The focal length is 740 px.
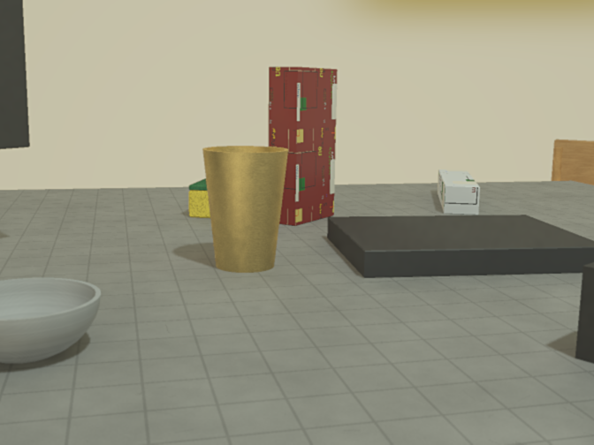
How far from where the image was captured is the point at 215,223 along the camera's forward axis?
63.4 centimetres

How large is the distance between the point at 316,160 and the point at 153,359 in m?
0.479

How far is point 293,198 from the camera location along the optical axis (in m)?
0.843

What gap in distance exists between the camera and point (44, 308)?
1.551 feet

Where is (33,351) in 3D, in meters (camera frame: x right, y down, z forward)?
(-0.144, 0.071, 0.407)

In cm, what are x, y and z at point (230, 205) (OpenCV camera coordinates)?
(-5.5, -1.4, 61.8)

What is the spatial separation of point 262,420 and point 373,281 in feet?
0.899

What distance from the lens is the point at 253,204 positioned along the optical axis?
617mm

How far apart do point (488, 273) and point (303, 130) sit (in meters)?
0.297

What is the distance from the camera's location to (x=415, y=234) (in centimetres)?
68.9

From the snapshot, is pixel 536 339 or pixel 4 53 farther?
pixel 4 53

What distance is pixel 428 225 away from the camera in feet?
2.411

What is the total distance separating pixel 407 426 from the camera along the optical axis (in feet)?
1.148

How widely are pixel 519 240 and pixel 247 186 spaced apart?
0.253 meters

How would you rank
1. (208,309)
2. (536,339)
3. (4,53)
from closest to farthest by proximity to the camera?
(536,339)
(208,309)
(4,53)

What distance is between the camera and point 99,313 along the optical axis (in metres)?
0.515
